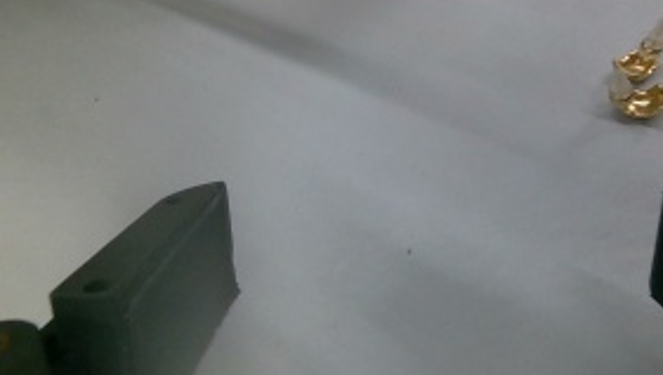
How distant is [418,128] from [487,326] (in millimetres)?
60

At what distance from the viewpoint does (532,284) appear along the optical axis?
0.117 m

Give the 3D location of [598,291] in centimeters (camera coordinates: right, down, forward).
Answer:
(6.1, 2.4, 11.2)

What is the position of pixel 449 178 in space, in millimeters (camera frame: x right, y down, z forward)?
(32, -3, 137)

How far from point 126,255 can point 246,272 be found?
71 mm

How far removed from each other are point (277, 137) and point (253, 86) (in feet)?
0.083

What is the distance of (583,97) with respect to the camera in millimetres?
138

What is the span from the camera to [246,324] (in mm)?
133

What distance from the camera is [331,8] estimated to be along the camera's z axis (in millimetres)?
186

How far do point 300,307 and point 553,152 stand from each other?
7.8 centimetres

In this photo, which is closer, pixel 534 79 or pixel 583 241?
pixel 583 241

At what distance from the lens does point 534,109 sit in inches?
5.54

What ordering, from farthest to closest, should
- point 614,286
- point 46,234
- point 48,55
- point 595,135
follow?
point 48,55, point 46,234, point 595,135, point 614,286

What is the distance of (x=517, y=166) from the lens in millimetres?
133

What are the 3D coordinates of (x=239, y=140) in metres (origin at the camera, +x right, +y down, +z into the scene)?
(-0.028, -0.015, 0.165)

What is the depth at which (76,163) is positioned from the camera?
0.179 meters

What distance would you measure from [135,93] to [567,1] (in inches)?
5.97

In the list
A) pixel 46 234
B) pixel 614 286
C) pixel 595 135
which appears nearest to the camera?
pixel 614 286

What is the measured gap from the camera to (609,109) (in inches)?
5.27

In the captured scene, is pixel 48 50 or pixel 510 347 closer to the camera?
pixel 510 347

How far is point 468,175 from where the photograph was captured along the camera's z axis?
0.447ft

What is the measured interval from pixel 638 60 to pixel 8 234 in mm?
197

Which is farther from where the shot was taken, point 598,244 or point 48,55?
point 48,55
